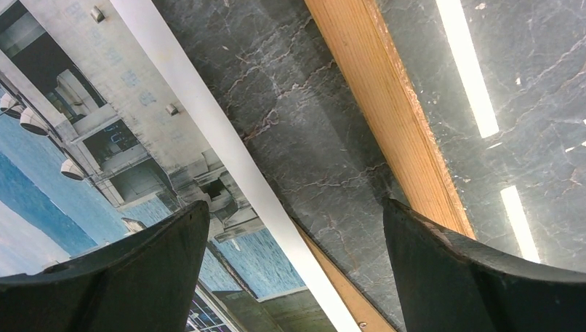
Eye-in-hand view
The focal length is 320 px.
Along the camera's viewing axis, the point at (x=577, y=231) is 148 millimetres out.
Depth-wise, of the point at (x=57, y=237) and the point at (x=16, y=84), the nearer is the point at (x=16, y=84).
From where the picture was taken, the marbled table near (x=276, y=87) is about 128 millimetres away.
